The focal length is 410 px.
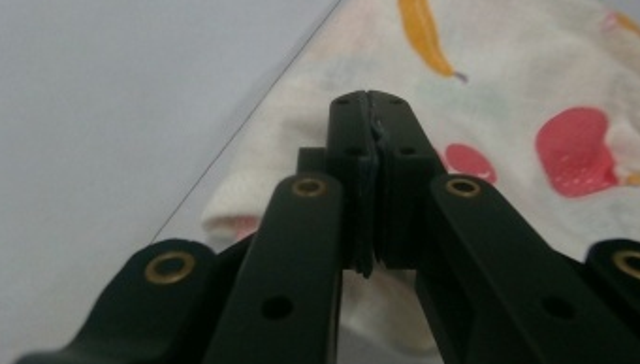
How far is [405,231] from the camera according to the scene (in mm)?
81

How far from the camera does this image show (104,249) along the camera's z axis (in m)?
0.10

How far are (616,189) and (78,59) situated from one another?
165 millimetres

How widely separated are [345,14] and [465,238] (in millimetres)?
91

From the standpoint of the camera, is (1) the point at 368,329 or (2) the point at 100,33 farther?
(2) the point at 100,33

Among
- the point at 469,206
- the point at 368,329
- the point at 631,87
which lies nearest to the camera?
the point at 469,206

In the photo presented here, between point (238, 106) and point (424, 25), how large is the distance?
0.07 meters

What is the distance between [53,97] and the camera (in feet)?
0.37

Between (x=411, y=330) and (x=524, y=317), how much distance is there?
51mm

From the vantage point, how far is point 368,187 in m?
0.08

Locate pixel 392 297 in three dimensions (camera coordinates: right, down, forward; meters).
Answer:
(0.017, 0.026, 0.093)

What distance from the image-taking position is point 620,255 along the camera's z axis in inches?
2.37

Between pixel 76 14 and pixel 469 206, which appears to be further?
pixel 76 14

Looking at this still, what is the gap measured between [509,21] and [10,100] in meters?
0.16

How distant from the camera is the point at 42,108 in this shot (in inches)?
4.43

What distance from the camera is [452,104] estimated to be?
12.3 cm

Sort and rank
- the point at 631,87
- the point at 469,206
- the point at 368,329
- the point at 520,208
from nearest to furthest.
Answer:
the point at 469,206 → the point at 368,329 → the point at 520,208 → the point at 631,87

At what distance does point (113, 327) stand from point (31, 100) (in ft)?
0.30

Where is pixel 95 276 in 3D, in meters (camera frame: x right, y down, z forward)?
(-0.055, 0.023, 0.103)

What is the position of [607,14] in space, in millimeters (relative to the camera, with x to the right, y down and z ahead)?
(110, -64, 148)

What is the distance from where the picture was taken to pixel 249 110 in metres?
0.12

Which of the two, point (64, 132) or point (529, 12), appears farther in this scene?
point (529, 12)

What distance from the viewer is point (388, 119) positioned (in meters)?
0.09
